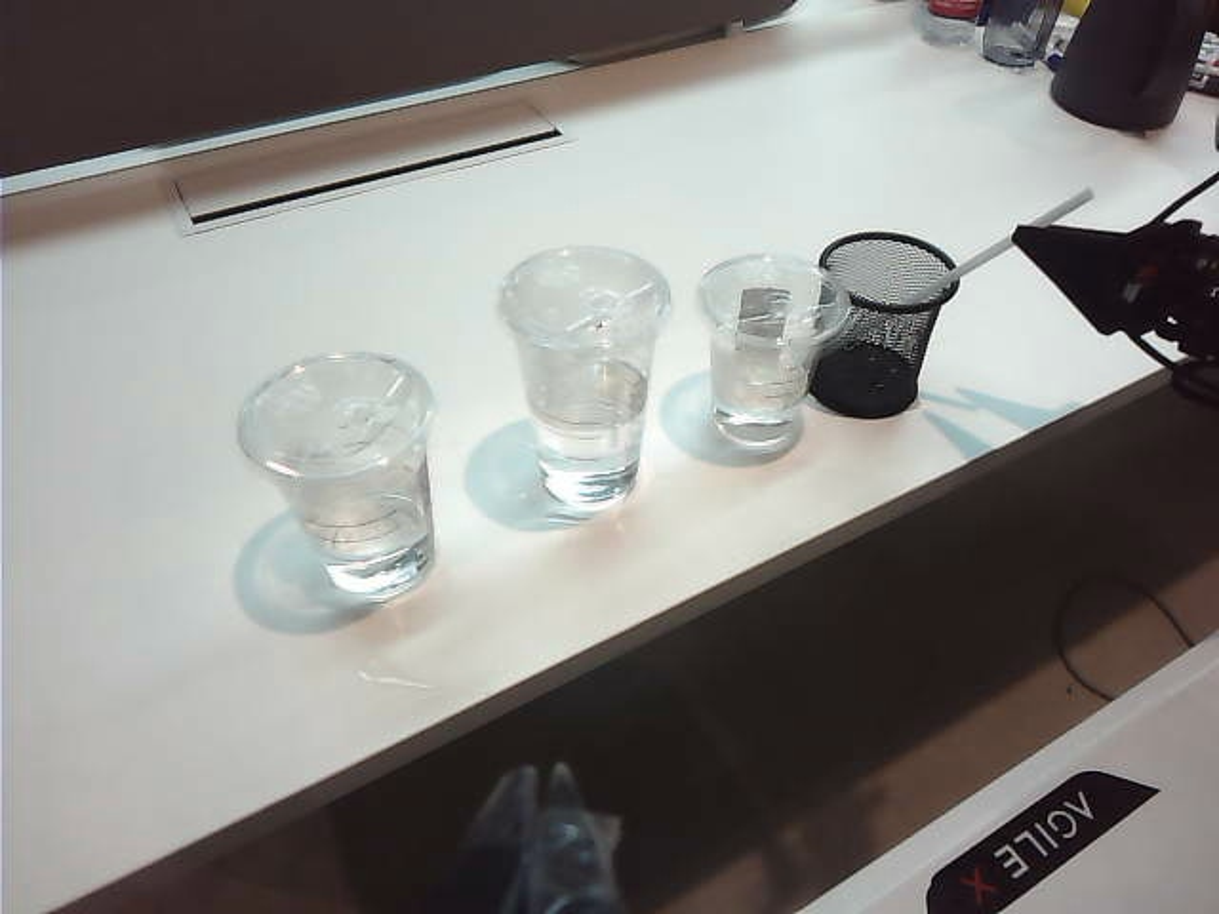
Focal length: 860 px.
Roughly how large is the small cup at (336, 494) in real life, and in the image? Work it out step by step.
Real span ≈ 13.4 cm
Edge pixels: (336, 355), (336, 585)
Apparent span = 585 - 355 = 230 px
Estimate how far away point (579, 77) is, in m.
1.027
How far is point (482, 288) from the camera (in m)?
0.731
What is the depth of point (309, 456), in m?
0.423
